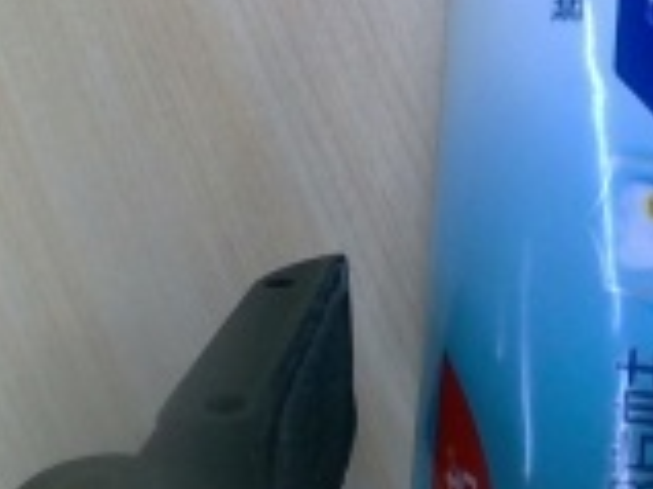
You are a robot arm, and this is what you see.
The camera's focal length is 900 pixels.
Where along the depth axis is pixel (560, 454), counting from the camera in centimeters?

7.2cm

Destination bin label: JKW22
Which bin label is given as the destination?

Bin JKW22

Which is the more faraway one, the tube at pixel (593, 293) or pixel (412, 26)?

Pixel (412, 26)

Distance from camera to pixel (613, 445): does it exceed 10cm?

No

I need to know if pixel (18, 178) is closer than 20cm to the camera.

Yes

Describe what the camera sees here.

A shiny blue package with dark blue lettering and a red patch runs along the right side of the view. It is on a pale surface with a wood-like grain. A dark gripper finger reaches in from the bottom.

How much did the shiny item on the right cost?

The photo doesn't show its price, so I can't tell.

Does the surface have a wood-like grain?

Yes, it has a pale, wood-like grain.

